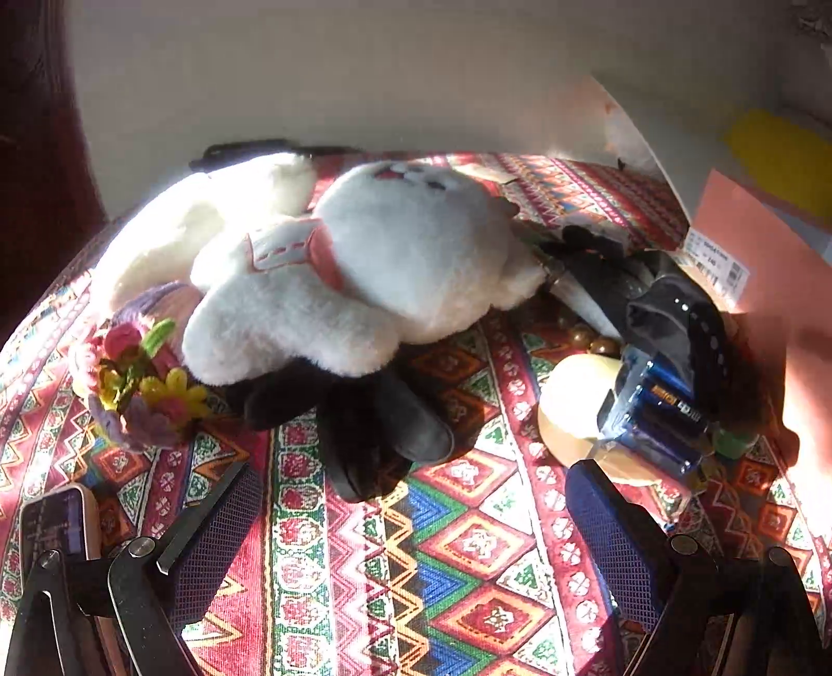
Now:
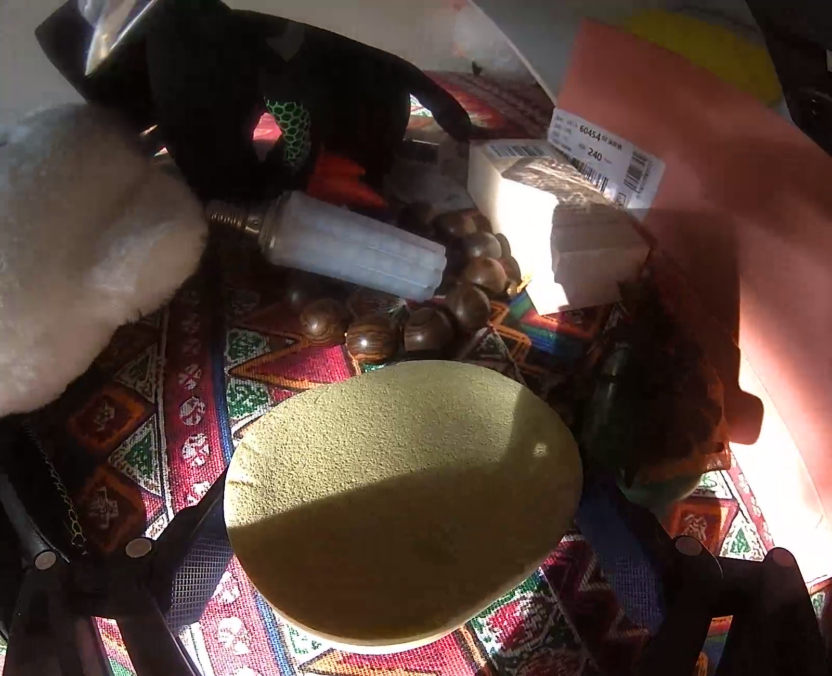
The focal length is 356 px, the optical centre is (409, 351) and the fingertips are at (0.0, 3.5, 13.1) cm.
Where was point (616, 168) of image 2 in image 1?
[723, 271]
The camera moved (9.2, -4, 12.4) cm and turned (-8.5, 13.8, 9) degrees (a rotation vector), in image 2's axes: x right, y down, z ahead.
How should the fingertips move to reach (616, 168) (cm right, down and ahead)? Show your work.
Match in image 1: (723, 271)
Lens distortion: too large to triangulate
Depth by eye: about 15.4 cm
Right of the camera: about 11.3 cm
Down from the camera: about -10.0 cm
Offset = (right, down, depth) - fingertips = (11.3, -10.0, 15.4) - (0.0, 3.5, 13.1) = (11.3, -13.5, 2.3) cm
Between the fingers? no
